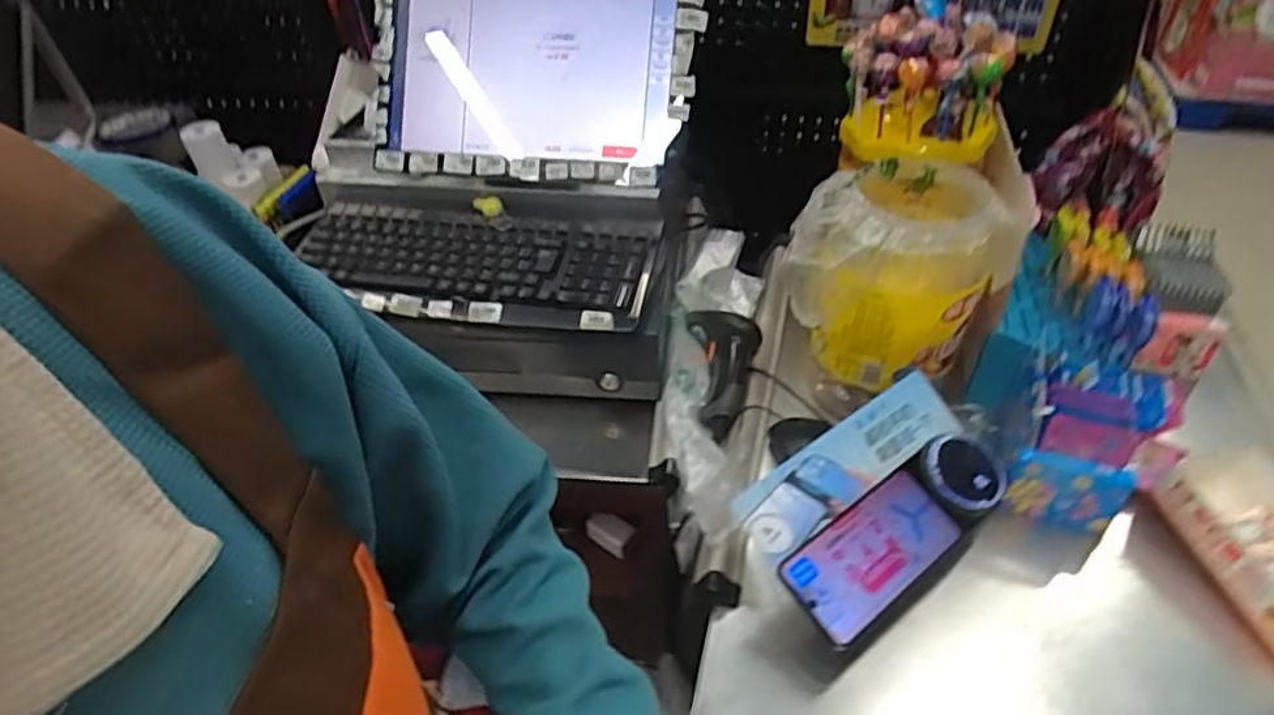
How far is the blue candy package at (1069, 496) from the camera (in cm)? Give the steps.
Edge pixels: (1007, 471), (1129, 498)
Physical span ≈ 10.9 cm
Span in the image = sqrt((1129 - 1007)^2 + (498 - 471)^2) = 125 px
Focal length ≈ 720 px
Distance from the camera = focal length * physical span / span in the image = 720 * 10.9 / 125 = 62.8 cm
